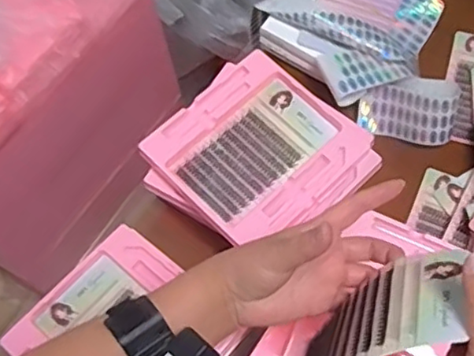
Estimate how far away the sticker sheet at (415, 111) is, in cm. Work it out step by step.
Endpoints: (357, 110), (456, 110)
Physical size ≈ 12.7 cm
Size in the image = 456 - 357 = 99 px
Focal length ≈ 630 px
Distance = focal length * physical size / size in the image = 630 * 12.7 / 99 = 80.8 cm
